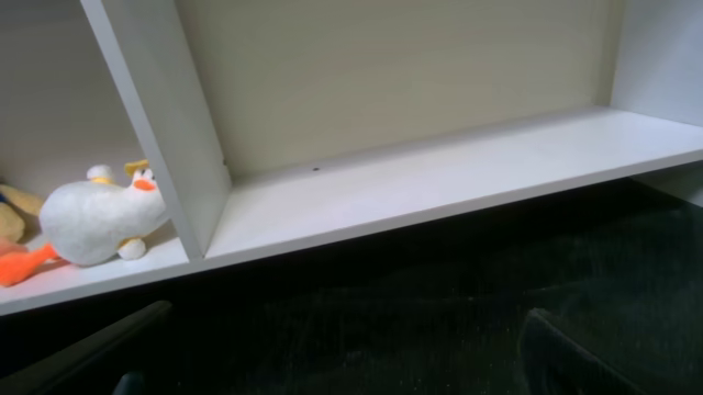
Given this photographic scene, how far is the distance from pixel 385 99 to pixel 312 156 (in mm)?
121

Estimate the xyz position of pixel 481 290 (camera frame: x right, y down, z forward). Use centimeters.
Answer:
(12.5, 8.5, 34.0)

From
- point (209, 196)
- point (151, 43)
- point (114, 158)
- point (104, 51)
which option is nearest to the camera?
point (104, 51)

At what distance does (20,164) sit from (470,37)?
1.854 ft

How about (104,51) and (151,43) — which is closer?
(104,51)

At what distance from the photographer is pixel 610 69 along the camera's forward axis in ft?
1.593

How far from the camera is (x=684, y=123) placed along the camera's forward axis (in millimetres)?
399

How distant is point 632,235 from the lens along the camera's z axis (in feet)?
1.212

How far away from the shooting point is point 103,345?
0.238 ft

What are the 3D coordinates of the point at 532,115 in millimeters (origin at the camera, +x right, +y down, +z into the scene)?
(256, -120, 501)

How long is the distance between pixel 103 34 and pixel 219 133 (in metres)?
0.218

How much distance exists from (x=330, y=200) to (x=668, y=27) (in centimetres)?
42.6

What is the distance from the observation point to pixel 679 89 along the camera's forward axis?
15.76 inches

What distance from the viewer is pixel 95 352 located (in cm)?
6.9

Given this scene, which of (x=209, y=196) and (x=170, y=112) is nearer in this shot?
(x=170, y=112)

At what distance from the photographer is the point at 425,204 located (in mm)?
326

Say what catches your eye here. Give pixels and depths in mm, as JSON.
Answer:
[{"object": "white duck plush", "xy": [99, 214], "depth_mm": 309}]

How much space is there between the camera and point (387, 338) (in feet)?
1.012
